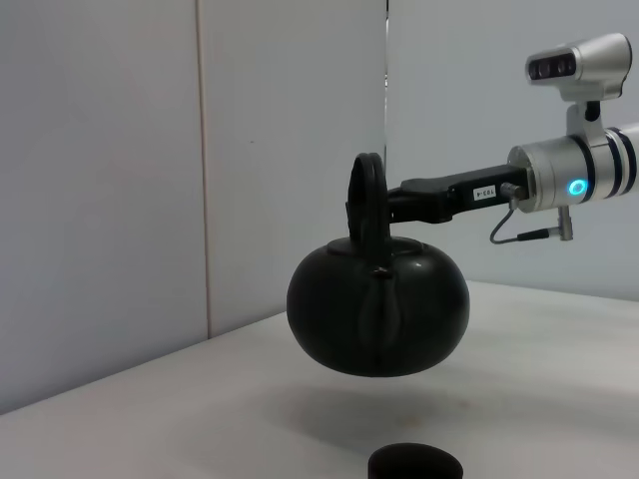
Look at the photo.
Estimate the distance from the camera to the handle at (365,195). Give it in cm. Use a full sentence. The camera's distance to the handle at (365,195) comes out to 38.0cm.
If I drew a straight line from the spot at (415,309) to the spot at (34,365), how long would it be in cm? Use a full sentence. The vector from the spot at (415,309) to the spot at (34,365) has a length of 32.5cm.
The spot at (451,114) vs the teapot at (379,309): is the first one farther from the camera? Yes.
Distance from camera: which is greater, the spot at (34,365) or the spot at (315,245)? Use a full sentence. Between the spot at (34,365) and the spot at (315,245), the greater distance from the camera belongs to the spot at (315,245).
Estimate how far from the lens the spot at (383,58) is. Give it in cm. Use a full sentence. The distance from the camera to the spot at (383,58) is 96.1cm.
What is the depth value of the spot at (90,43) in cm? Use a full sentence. The spot at (90,43) sits 52.1cm from the camera.
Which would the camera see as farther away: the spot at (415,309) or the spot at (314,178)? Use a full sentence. Given the spot at (415,309) and the spot at (314,178), the farther one from the lens is the spot at (314,178).
